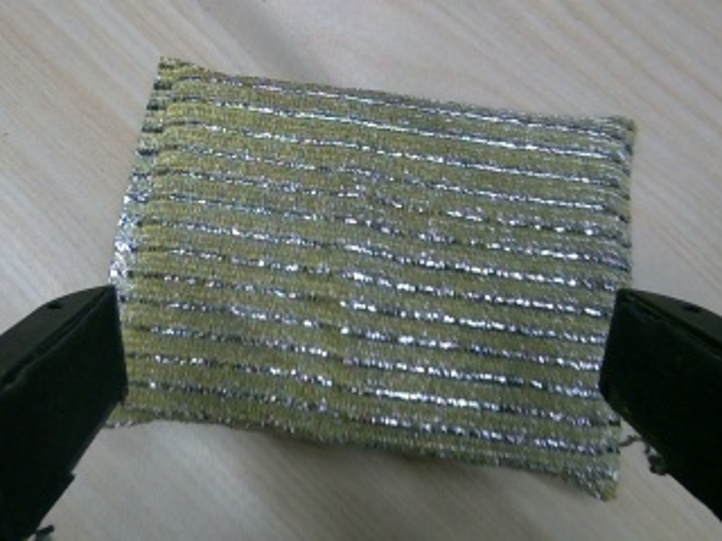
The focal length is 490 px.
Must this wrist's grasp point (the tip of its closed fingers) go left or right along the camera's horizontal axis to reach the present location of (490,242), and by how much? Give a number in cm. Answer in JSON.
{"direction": "right", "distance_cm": 3.5}

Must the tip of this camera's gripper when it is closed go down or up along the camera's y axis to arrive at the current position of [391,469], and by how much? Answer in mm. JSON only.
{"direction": "down", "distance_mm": 45}

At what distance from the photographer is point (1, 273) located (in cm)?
12.4

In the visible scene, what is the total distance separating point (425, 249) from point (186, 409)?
0.241 feet

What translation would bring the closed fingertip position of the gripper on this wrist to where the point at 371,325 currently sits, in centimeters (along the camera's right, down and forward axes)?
(0.4, 0.8, 1.3)

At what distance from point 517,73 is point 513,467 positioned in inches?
4.20

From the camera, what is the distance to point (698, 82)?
5.78 inches

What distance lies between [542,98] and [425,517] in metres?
0.118

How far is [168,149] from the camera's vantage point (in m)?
0.131

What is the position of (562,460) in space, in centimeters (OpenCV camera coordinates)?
(5.0, 4.7, 12.6)

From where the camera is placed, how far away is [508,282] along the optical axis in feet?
0.430

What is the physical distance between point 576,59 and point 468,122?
0.123 feet

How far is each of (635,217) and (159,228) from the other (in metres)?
0.130

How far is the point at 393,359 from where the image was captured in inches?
4.93

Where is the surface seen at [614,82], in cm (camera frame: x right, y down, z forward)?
(7.1, -5.3, 14.5)

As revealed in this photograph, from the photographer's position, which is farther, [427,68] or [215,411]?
[427,68]

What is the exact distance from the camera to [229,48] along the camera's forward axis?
137mm

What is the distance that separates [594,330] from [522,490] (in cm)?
4.5

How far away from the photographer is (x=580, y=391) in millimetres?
128

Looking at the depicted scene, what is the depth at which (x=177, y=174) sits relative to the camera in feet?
0.426

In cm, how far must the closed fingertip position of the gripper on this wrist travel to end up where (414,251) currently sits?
2.6

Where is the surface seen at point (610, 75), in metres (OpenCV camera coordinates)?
(0.070, -0.055, 0.145)

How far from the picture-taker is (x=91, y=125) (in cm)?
13.1
